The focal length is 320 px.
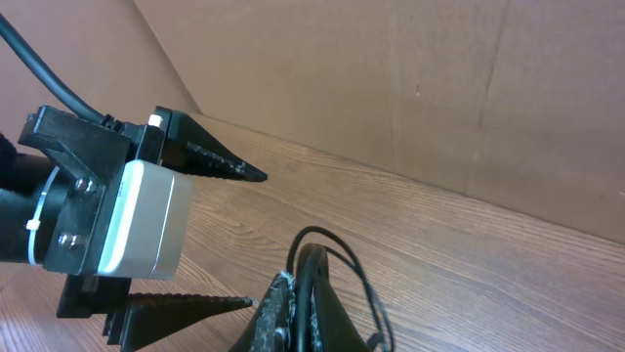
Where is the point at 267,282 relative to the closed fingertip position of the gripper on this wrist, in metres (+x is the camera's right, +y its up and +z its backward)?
(-0.082, -0.173, -0.518)

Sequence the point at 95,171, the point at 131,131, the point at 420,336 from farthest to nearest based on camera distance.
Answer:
1. the point at 420,336
2. the point at 131,131
3. the point at 95,171

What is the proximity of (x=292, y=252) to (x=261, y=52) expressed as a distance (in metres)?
0.41

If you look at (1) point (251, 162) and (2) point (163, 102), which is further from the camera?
(2) point (163, 102)

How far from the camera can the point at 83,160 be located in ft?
0.50

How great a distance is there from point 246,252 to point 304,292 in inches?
24.29

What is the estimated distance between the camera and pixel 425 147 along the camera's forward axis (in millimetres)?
587

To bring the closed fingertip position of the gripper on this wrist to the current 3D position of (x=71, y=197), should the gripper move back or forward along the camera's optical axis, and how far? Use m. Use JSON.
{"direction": "forward", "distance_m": 0.061}

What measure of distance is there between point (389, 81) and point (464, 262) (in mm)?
334

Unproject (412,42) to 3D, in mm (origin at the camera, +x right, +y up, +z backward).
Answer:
(147, 188, -450)

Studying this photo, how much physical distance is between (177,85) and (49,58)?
336 mm

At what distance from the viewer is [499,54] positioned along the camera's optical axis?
0.40m

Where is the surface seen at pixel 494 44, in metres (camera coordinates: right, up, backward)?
(0.230, 0.161, -0.390)

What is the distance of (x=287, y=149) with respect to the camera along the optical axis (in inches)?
32.97

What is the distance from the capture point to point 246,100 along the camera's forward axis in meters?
0.83

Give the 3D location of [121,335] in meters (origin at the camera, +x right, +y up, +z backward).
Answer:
(-0.098, -0.084, -0.164)

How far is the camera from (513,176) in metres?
0.52

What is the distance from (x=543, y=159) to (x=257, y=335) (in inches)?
21.51

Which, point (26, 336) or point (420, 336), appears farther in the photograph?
point (26, 336)

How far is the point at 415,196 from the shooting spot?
2.133 feet

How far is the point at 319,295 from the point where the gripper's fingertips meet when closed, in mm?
18

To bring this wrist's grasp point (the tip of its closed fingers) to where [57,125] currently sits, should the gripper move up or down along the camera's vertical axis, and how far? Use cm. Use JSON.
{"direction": "up", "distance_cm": 5.8}

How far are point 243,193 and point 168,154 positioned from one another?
23.32 inches

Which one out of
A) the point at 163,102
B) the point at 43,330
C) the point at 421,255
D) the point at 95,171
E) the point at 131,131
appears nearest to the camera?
the point at 95,171

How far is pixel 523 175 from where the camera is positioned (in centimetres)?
51.0

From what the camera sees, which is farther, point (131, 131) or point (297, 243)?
point (297, 243)

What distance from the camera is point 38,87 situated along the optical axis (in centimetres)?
74.2
